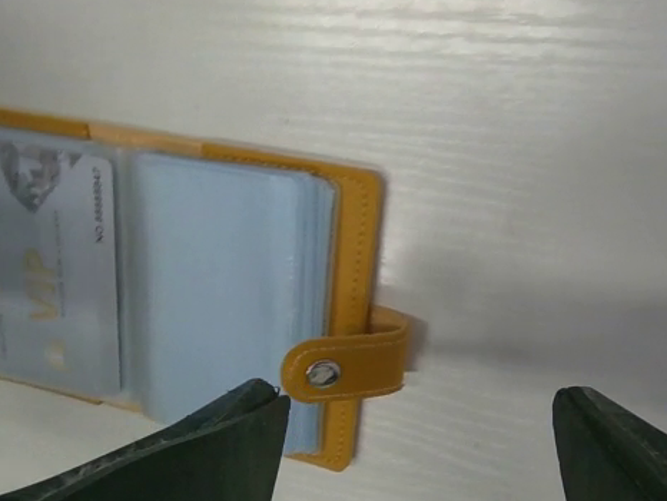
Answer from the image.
(1) To place the pale VIP credit card at pixel x=37, y=182 at the tan-orange wallet at pixel x=362, y=344, would a person move it down or up in the picture?
Solution: Down
(2) Is the straight-line distance from the robot's fingertips to the card holder at pixel x=168, y=254 more than 5 cm? True or false?
Solution: True
(3) Which way — left or right — should the gripper slide to line up with the pale VIP credit card at pixel x=37, y=182?
Solution: Left
(4) From the camera's view, to reach the card holder at pixel x=168, y=254, which way must the tan-orange wallet at pixel x=362, y=344 travel horizontally?
Solution: Left
